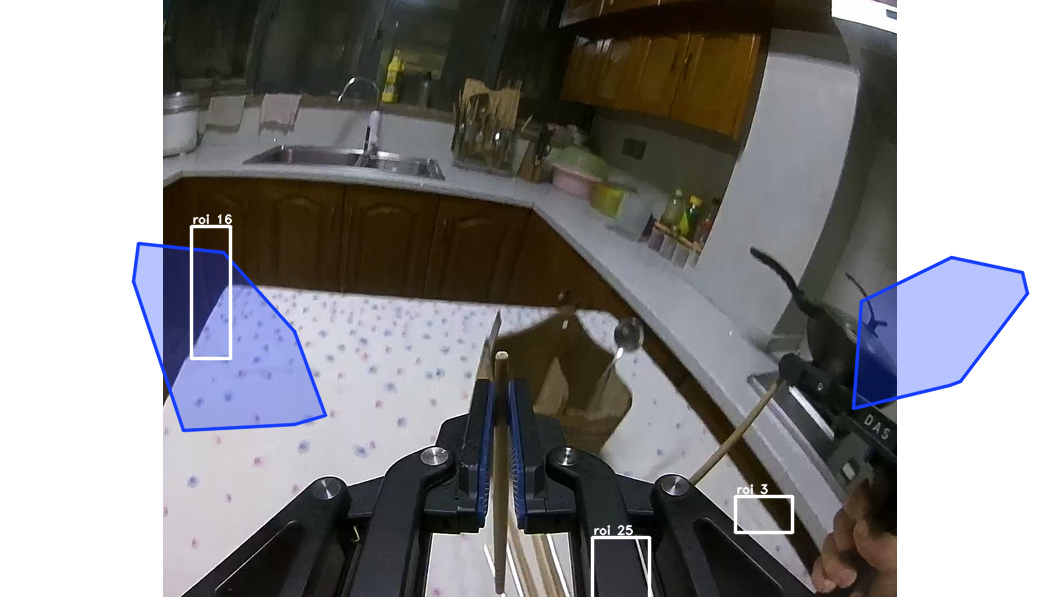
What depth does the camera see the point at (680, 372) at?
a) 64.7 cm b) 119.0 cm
a) 64.7 cm
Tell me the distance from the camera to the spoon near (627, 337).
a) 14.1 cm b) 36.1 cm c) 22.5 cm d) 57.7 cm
b) 36.1 cm
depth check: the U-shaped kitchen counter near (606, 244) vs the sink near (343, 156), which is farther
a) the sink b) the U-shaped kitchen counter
a) the sink
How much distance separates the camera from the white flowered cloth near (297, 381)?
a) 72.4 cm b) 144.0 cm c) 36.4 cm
c) 36.4 cm
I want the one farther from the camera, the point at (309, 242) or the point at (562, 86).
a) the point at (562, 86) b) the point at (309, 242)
a) the point at (562, 86)
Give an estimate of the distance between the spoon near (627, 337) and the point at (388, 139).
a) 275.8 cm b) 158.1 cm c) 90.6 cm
b) 158.1 cm
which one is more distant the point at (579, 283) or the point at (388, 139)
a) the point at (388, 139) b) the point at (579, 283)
a) the point at (388, 139)
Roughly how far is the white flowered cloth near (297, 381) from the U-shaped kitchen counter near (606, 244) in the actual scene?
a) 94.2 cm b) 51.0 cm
a) 94.2 cm
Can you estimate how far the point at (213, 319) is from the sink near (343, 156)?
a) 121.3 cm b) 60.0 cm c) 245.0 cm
a) 121.3 cm
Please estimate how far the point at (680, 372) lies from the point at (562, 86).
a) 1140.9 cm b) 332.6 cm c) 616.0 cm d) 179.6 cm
d) 179.6 cm
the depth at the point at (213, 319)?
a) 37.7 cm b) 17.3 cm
a) 37.7 cm
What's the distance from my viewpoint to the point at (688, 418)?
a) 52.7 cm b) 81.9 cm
a) 52.7 cm
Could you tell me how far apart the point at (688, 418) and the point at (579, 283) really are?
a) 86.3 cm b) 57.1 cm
b) 57.1 cm
